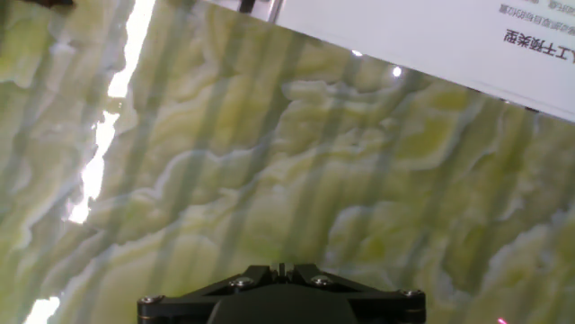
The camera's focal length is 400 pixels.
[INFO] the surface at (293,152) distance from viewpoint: 27.1 centimetres
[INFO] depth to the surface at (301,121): 27.1 centimetres
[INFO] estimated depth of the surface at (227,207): 27.5 centimetres
